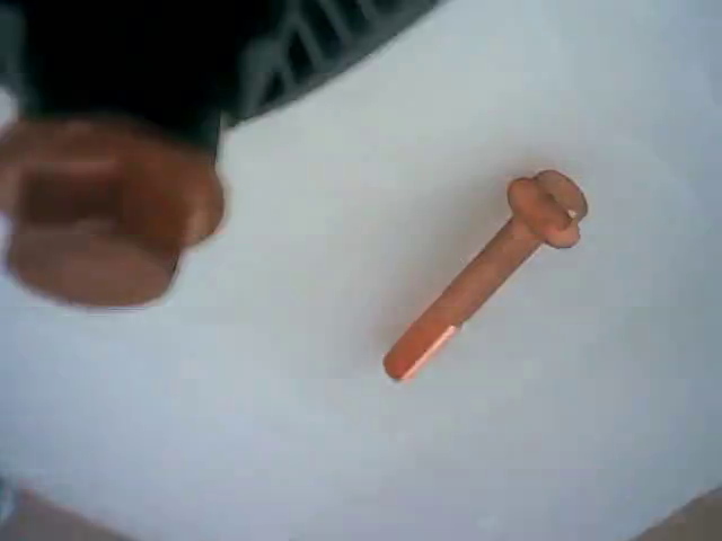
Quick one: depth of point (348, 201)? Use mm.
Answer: 114 millimetres
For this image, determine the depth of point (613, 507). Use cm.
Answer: 17.8 centimetres
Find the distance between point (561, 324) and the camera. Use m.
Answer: 0.149 metres
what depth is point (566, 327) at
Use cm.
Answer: 14.9 centimetres
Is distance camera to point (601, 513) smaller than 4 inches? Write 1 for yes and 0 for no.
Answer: 0
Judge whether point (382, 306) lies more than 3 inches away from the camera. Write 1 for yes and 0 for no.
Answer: 1
